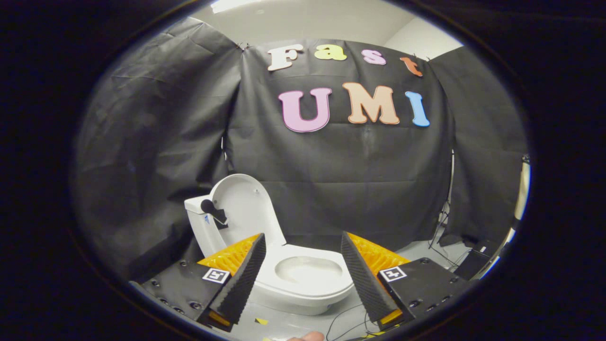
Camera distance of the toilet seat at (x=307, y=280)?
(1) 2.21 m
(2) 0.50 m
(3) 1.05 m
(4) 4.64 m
(2) 0.50 m
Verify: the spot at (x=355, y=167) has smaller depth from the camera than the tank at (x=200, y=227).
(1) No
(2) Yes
(1) No
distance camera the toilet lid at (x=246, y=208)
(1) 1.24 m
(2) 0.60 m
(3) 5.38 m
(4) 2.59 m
(2) 0.60 m
